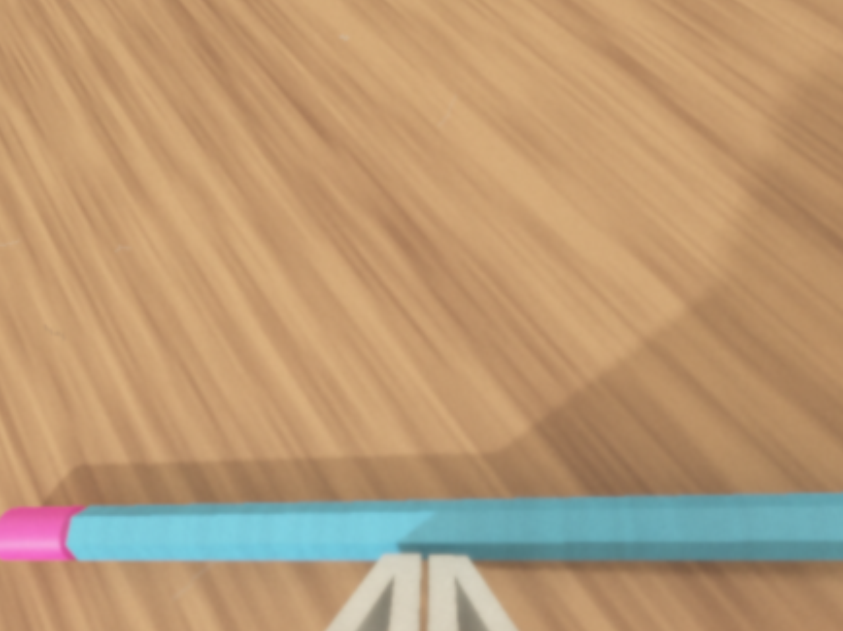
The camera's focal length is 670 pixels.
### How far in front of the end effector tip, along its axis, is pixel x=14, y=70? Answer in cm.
Still 8.2 cm.

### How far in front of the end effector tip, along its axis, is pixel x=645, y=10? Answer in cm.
Still 5.7 cm.

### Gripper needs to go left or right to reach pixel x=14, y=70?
Looks like left.

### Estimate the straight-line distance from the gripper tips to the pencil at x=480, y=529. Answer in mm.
About 9 mm straight-line.

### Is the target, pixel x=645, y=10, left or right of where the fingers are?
Going by the photo, right.

